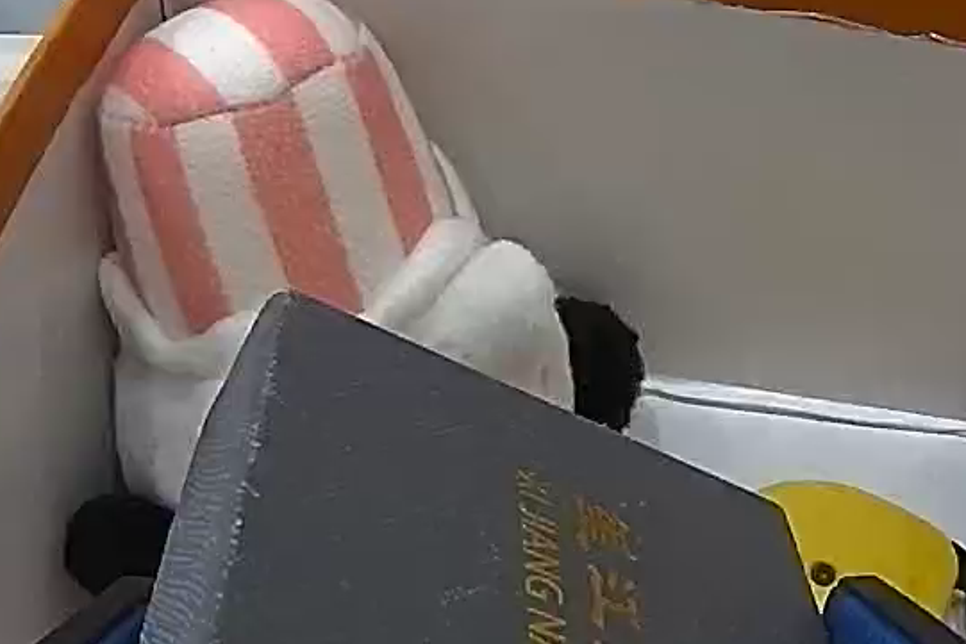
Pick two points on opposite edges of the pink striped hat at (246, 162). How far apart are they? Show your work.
Physical span ≈ 4.9 cm
Edges: (110, 185), (422, 133)
Apparent span = √((422 − 110)² + (185 − 133)²) = 316 px
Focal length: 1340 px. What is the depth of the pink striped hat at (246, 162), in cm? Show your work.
Distance from the camera = focal length × physical span ÷ apparent span = 1340 × 4.9 ÷ 316 = 20.8 cm
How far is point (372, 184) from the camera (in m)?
0.201
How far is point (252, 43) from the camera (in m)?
0.192
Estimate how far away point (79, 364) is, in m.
0.212
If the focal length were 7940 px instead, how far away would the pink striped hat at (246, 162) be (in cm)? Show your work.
Distance from the camera = focal length × physical span ÷ apparent span = 7940 × 4.9 ÷ 316 = 123.1 cm
